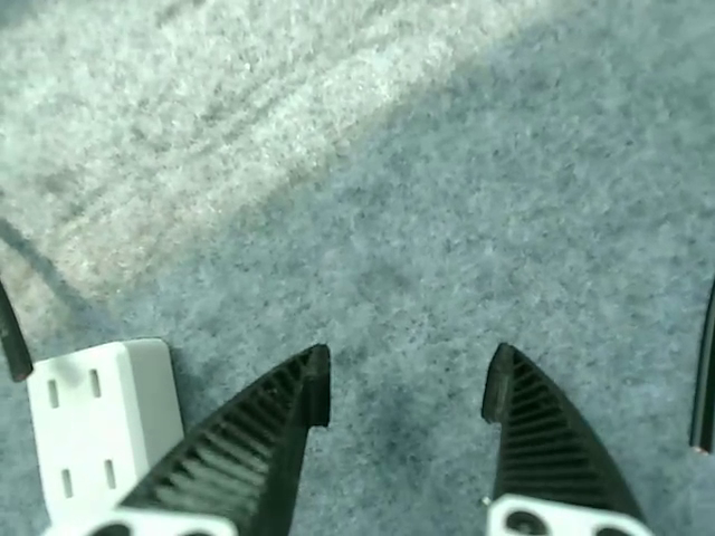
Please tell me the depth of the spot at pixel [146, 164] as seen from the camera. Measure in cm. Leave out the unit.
14.4
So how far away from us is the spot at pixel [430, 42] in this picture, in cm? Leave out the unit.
13.8
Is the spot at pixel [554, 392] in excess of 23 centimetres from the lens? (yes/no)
No.
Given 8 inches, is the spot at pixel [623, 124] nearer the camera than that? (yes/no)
Yes.
